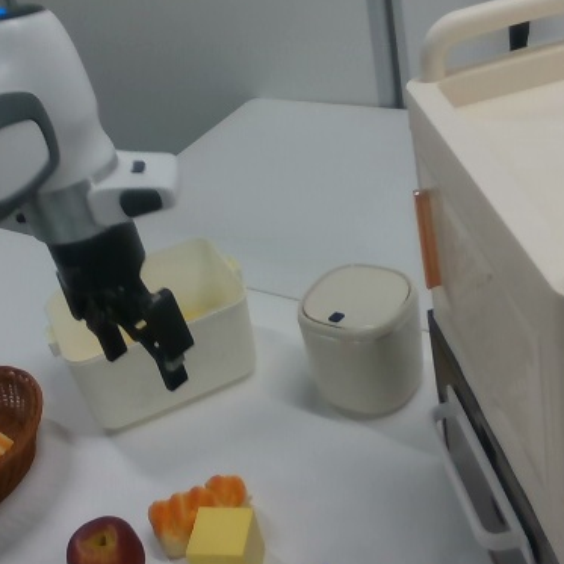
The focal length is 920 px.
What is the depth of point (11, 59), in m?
0.64
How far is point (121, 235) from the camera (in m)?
0.75
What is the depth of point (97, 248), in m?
0.74
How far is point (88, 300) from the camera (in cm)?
80.1
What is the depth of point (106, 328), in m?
0.86
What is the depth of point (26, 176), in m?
0.64
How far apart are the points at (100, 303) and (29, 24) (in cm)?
25.6
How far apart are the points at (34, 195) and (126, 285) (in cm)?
11.0
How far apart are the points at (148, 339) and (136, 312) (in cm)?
2.7
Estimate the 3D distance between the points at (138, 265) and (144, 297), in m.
0.03
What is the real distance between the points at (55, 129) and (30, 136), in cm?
3.5
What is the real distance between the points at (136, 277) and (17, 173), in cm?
16.4
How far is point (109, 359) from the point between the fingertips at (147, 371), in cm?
4.5
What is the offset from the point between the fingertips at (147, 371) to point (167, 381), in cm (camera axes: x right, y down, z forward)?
2.1, 0.4, -4.6
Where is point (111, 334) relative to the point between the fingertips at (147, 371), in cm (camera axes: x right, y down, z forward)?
-3.6, -3.2, 1.8
